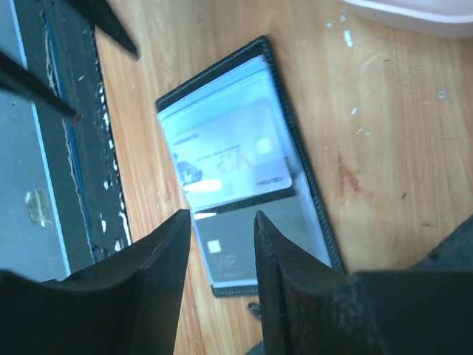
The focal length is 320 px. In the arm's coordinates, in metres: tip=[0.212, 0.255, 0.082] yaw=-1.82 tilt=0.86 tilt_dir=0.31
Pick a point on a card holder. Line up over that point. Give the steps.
Card holder: pixel (238, 86)
Where the gripper would land: (271, 194)
Offset right in the image: about -0.023 m
Offset up in the image: about 0.065 m
Image right, in the arm's axes = (cos(yaw), sin(yaw)) = (cos(-1.82), sin(-1.82)) = (-0.247, -0.969)
Image up, in the arm's axes = (-sin(yaw), cos(yaw)) = (0.969, -0.247)
Move = offset right * image right + offset up * image up = -0.023 * (-0.247, -0.969) + 0.065 * (0.969, -0.247) = (0.069, 0.006) m
Goal = tip + move = (0.212, 0.255) + (0.069, 0.006) = (0.281, 0.261) m
Length of the move = sqrt(0.069^2 + 0.006^2) = 0.069 m
Lined up before moving (within 0.02 m)? 0.069 >= 0.02, so no
